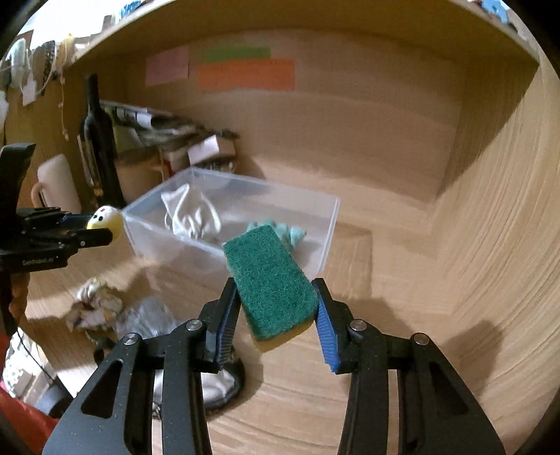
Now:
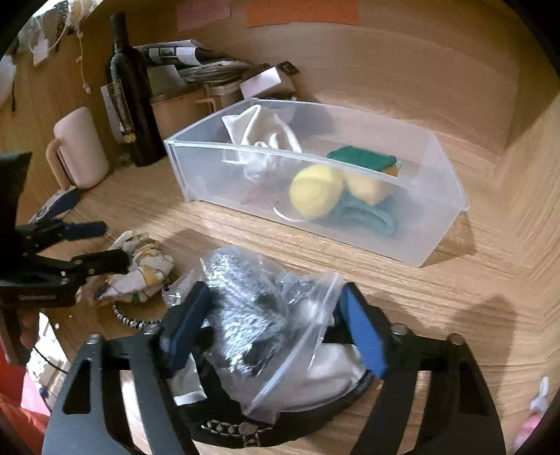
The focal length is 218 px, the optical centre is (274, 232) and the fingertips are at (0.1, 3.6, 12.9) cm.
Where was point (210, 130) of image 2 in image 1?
[154, 201]
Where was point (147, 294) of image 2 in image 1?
[107, 326]
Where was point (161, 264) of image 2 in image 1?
[114, 306]
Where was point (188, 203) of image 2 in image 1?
[137, 257]
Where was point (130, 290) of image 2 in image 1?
[96, 323]
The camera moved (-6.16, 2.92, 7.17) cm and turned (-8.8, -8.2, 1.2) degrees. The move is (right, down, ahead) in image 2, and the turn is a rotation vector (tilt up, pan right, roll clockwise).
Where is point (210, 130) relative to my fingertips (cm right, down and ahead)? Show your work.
Match in image 1: (154, 201)
Lens distortion: too large to triangulate
Depth by eye ≈ 21.8 cm
Right of the camera ≈ -7.2 cm
Down from the camera ≈ -11.6 cm
Offset = (right, down, depth) − fingertips = (-7.2, -11.6, 21.8) − (0.1, 3.6, 12.9) = (-7.3, -15.2, 8.9) cm
Between the fingers? no
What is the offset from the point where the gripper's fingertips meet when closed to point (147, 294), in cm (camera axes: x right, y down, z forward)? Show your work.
Match in image 1: (107, 326)
Lens distortion: too large to triangulate
Depth by eye ≈ 13.2 cm
Right of the camera ≈ -9.1 cm
Down from the camera ≈ 4.4 cm
Offset = (right, down, depth) − fingertips = (-9.1, 4.4, 13.2) − (0.1, 3.6, 12.9) = (-9.2, 0.8, 0.3) cm
Between the fingers? no
